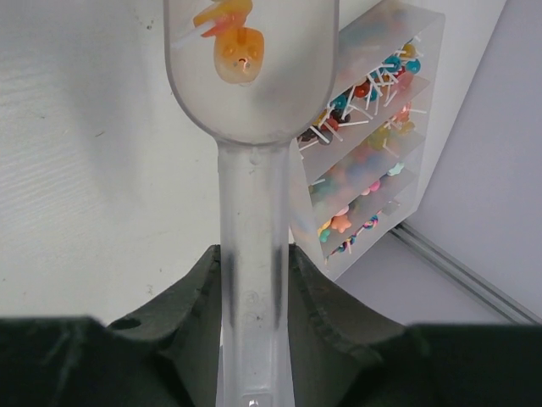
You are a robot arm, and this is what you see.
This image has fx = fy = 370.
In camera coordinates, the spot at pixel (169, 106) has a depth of 25.3 cm.
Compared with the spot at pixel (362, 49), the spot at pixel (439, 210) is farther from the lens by 38.9 cm.
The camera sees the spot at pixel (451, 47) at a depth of 45.5 cm.
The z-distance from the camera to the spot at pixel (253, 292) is 13.2 cm.
